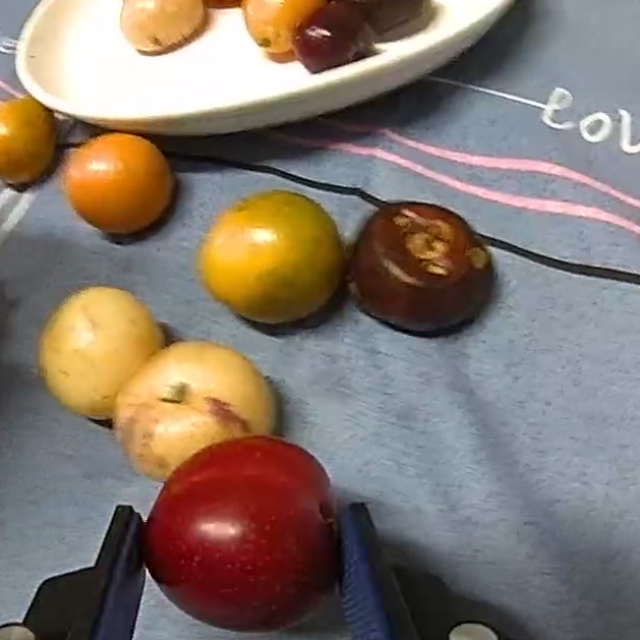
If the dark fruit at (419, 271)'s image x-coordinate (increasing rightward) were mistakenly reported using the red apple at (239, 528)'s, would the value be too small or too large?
Too small
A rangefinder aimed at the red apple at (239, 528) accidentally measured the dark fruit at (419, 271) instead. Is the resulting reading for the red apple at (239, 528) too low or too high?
Too high
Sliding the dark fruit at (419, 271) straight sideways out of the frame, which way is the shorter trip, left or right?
Right
